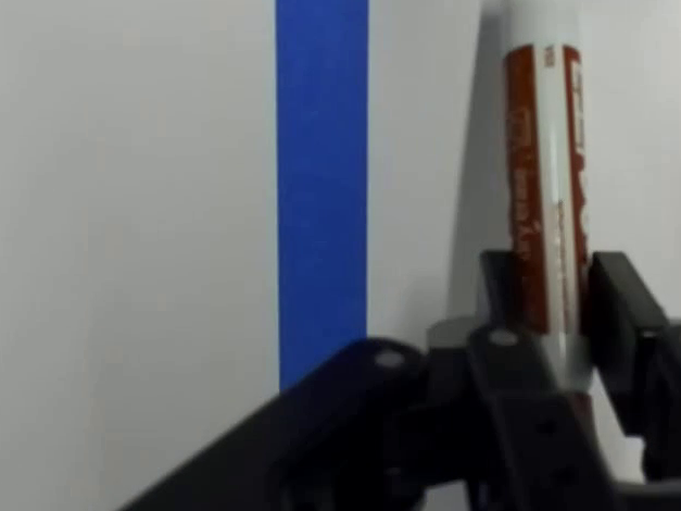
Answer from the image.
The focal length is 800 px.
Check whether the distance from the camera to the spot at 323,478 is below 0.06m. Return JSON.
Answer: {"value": false}
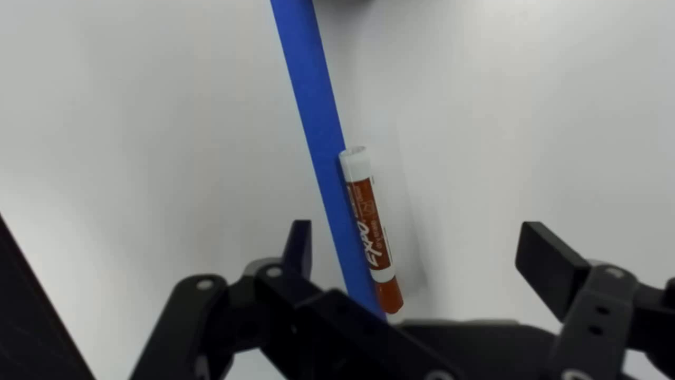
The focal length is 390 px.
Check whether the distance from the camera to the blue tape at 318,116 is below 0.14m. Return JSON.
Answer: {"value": false}
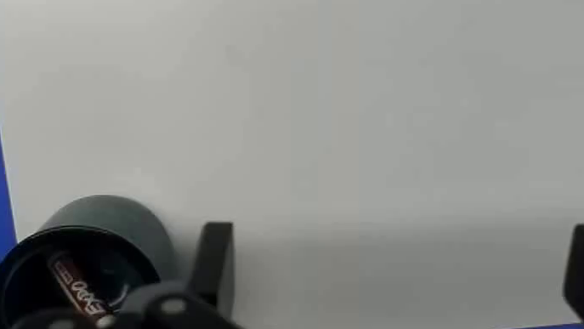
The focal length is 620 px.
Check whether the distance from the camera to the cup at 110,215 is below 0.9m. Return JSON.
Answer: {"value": true}
